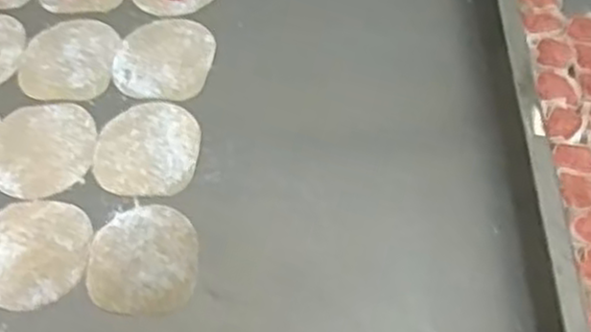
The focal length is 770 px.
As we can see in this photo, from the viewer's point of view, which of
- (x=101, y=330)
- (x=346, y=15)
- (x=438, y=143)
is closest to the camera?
(x=101, y=330)

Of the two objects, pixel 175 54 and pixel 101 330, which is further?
pixel 175 54

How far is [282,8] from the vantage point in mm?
659

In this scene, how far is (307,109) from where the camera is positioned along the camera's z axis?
1.990ft

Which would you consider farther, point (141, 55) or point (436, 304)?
point (141, 55)

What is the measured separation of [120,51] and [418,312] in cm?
31.8

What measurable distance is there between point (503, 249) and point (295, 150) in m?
0.164

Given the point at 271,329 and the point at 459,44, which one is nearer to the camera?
the point at 271,329

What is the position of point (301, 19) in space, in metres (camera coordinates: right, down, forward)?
(0.004, -0.124, 0.652)

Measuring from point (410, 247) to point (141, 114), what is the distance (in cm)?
23.0

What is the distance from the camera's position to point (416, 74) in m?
0.625

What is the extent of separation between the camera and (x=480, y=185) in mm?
582

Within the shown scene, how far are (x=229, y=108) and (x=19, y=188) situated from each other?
0.173 meters

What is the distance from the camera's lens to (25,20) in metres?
0.642

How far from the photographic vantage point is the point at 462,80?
630 mm

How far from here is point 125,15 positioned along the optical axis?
65.2 cm

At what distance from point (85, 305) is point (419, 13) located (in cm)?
36.6

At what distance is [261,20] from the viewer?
0.650 m

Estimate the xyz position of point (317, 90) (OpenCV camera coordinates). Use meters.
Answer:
(0.016, -0.060, 0.616)

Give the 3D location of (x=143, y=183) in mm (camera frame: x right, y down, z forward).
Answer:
(-114, 13, 566)

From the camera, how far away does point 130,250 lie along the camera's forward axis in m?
0.538

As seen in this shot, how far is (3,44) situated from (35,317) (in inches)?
9.72

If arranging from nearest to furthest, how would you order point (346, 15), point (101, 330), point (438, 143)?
1. point (101, 330)
2. point (438, 143)
3. point (346, 15)
